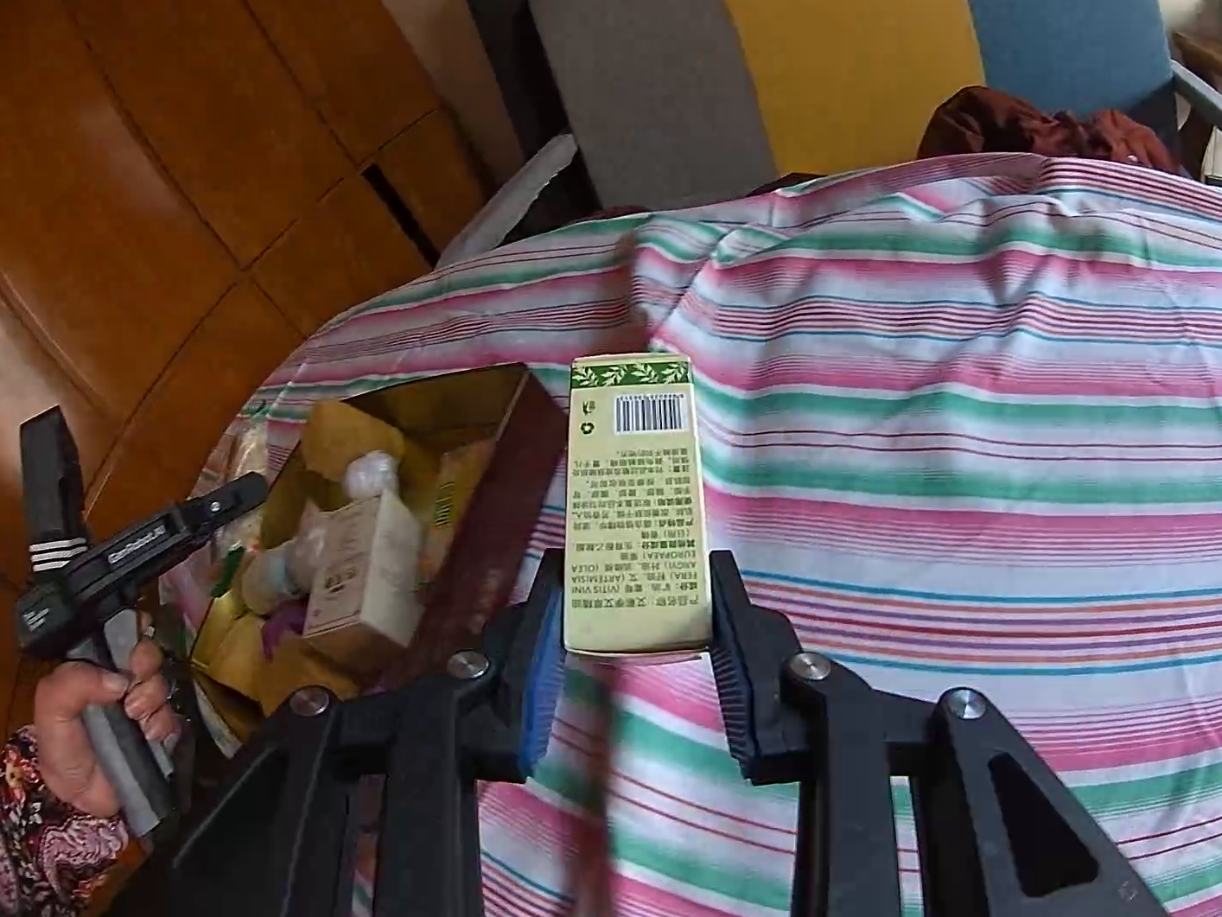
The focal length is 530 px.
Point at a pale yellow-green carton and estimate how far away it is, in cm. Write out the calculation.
Pixel: (636, 502)
Endpoints: (566, 504), (703, 504)
Span in the image = 703 - 566 = 137 px
Physical span ≈ 2.9 cm
Distance from the camera = focal length × physical span / span in the image = 530 × 2.9 / 137 = 11.2 cm
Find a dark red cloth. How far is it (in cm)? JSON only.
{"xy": [1038, 130], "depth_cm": 36.4}
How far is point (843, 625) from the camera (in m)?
0.190
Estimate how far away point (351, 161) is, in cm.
99.5
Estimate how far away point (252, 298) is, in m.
0.833
